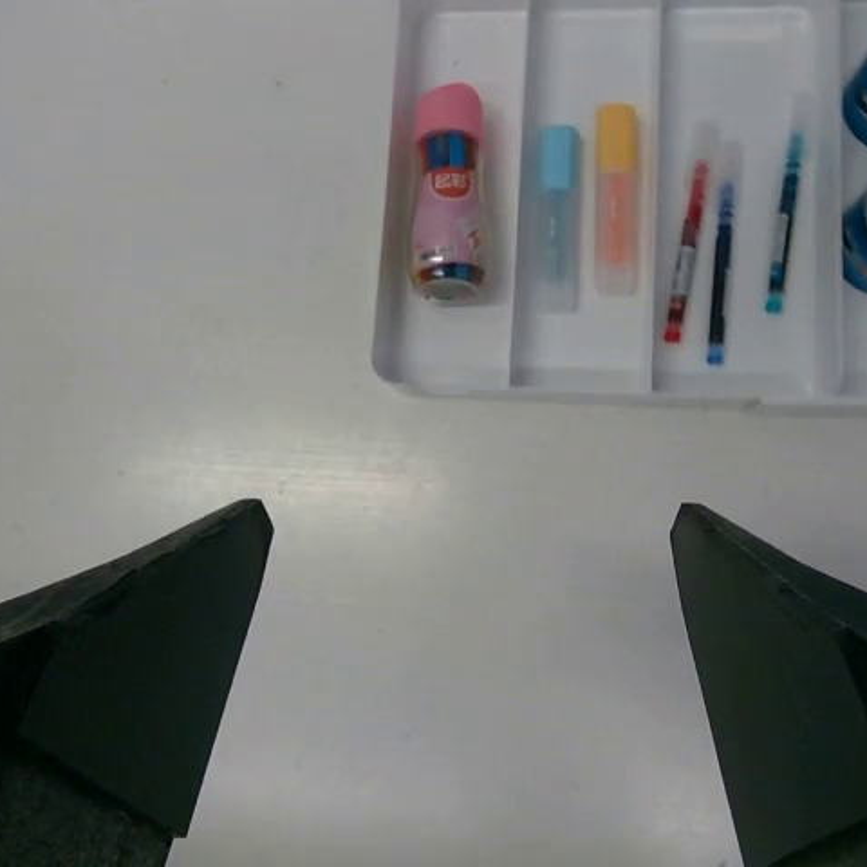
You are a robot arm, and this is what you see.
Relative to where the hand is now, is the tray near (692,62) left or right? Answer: right
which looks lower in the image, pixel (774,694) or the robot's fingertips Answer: pixel (774,694)
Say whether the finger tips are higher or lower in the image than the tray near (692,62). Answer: lower
